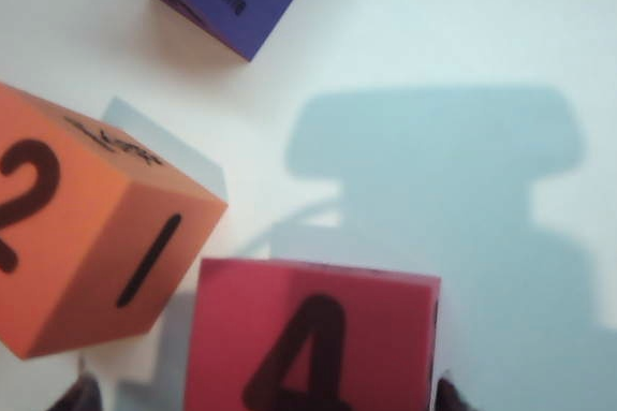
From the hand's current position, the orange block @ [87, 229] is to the left.
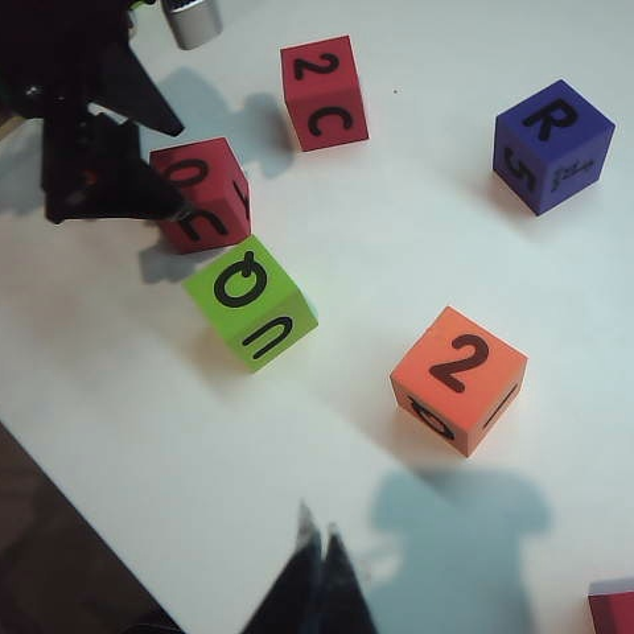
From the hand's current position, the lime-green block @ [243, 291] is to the left.
